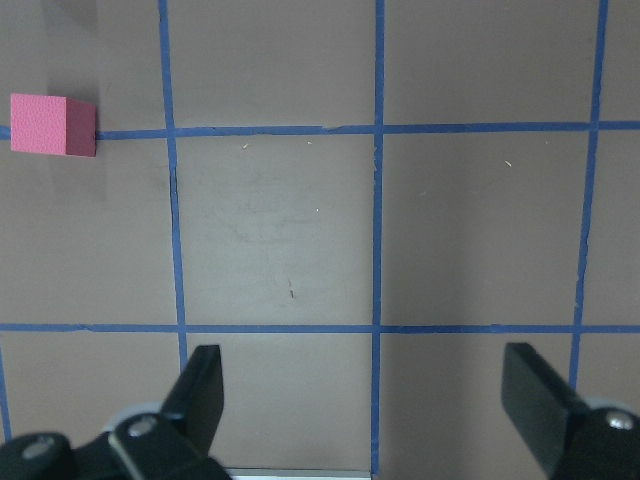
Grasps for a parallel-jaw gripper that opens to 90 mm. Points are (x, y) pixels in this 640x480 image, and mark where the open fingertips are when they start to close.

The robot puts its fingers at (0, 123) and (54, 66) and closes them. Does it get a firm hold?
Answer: No

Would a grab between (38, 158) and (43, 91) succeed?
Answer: Yes

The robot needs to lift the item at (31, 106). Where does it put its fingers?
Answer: [[50, 90], [60, 163]]

